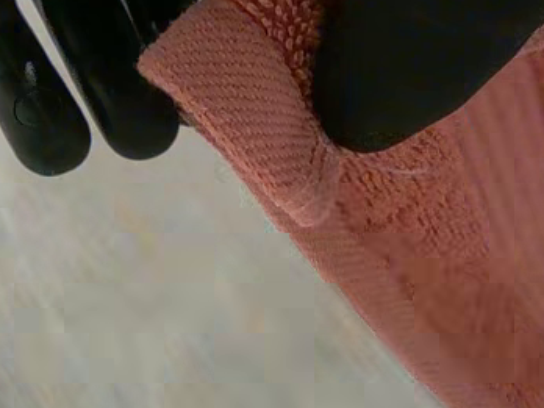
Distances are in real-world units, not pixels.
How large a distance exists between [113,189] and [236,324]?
0.639 ft

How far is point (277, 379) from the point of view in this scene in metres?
0.56

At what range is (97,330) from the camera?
600 millimetres

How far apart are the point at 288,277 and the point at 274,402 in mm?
110

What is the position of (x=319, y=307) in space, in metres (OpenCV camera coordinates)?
(0.042, 0.093, 0.569)

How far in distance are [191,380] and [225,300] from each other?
0.258 feet

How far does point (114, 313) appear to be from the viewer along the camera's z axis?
0.60m

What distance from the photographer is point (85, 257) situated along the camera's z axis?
624 mm

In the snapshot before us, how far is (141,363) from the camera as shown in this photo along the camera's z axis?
0.58 m

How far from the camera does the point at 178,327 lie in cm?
58.5

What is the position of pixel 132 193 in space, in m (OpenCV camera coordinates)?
(-0.147, -0.012, 0.633)

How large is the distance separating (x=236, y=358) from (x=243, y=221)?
12.8 centimetres

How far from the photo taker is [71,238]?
63.2 centimetres

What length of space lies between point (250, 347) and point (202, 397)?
0.206 feet

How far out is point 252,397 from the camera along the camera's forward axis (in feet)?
1.83

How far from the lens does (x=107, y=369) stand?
1.926ft

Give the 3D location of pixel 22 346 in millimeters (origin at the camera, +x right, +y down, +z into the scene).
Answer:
(-252, 144, 609)
